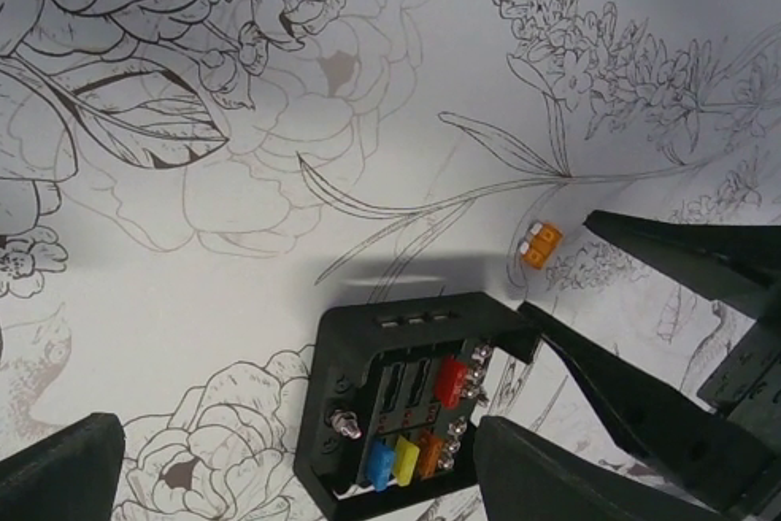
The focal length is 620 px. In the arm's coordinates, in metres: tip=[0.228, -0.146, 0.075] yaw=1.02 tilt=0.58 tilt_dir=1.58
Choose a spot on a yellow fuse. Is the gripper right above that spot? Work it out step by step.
Yellow fuse: at (405, 448)
Going straight down, the gripper lands at: (176, 301)
Error right in the image ~ 0.077 m
Error up in the image ~ -0.074 m
Image right, in the arm's axes = (cos(yaw), sin(yaw)) = (cos(1.02), sin(1.02)) = (0.523, 0.852)
Image up, in the arm's axes = (-sin(yaw), cos(yaw)) = (-0.852, 0.523)
Move = error right * image right + error up * image up = 0.077 * (0.523, 0.852) + (-0.074) * (-0.852, 0.523) = (0.103, 0.027) m
Goal = tip + move = (0.228, -0.146) + (0.103, 0.027) = (0.331, -0.119) m
Distance to move = sqrt(0.103**2 + 0.027**2) = 0.106 m
Lined up (within 0.02 m)? 0.106 >= 0.02, so no
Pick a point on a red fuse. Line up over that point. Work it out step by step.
Red fuse: at (451, 377)
Going straight down, the gripper lands at: (176, 301)
Error right in the image ~ 0.096 m
Error up in the image ~ -0.044 m
Image right, in the arm's axes = (cos(yaw), sin(yaw)) = (cos(1.02), sin(1.02)) = (0.523, 0.852)
Image up, in the arm's axes = (-sin(yaw), cos(yaw)) = (-0.852, 0.523)
Move = error right * image right + error up * image up = 0.096 * (0.523, 0.852) + (-0.044) * (-0.852, 0.523) = (0.088, 0.059) m
Goal = tip + move = (0.228, -0.146) + (0.088, 0.059) = (0.316, -0.087) m
Distance to move = sqrt(0.088**2 + 0.059**2) = 0.106 m
Lined up before the move (within 0.02 m)? 0.106 >= 0.02, so no
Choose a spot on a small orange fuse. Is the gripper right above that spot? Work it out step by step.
Small orange fuse: at (543, 237)
Going straight down, the gripper lands at: (176, 301)
Error right in the image ~ 0.166 m
Error up in the image ~ -0.010 m, ignoring height (the point only appears above the landing spot because of the viewpoint)
Image right, in the arm's axes = (cos(yaw), sin(yaw)) = (cos(1.02), sin(1.02)) = (0.523, 0.852)
Image up, in the arm's axes = (-sin(yaw), cos(yaw)) = (-0.852, 0.523)
Move = error right * image right + error up * image up = 0.166 * (0.523, 0.852) + (-0.010) * (-0.852, 0.523) = (0.095, 0.136) m
Goal = tip + move = (0.228, -0.146) + (0.095, 0.136) = (0.323, -0.010) m
Distance to move = sqrt(0.095**2 + 0.136**2) = 0.166 m
Lined up (within 0.02 m)? 0.166 >= 0.02, so no
